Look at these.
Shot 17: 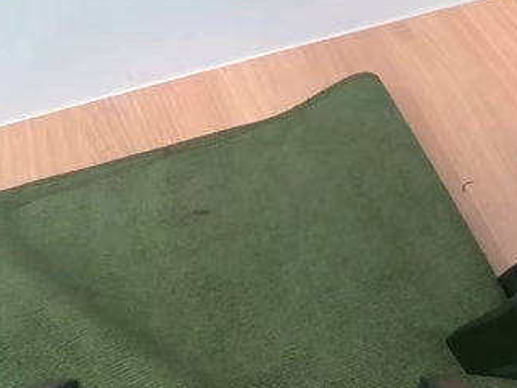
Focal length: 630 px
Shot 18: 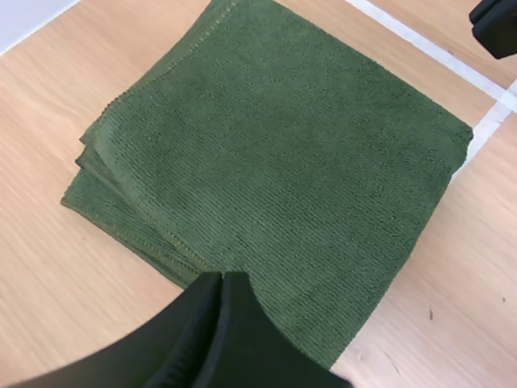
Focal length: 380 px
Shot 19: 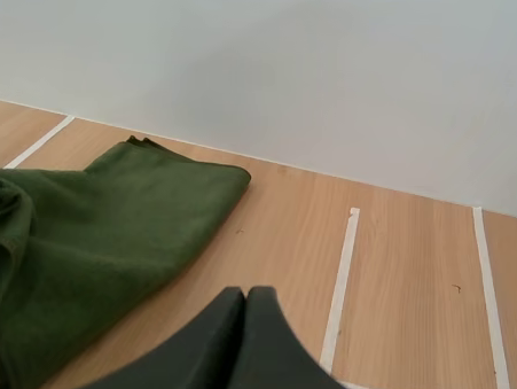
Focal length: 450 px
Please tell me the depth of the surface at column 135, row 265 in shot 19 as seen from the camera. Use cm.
45.7 centimetres.
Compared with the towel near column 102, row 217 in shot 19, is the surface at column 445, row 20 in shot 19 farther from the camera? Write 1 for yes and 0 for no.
0
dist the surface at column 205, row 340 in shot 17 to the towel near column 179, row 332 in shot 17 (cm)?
1.5 centimetres.
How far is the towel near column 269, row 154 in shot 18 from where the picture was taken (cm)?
22.7 centimetres.
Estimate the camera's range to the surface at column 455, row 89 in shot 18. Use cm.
27.3 centimetres.
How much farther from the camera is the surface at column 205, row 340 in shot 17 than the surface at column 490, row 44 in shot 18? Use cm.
16.8 centimetres.
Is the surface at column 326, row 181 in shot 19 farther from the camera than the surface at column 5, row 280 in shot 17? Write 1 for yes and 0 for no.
1
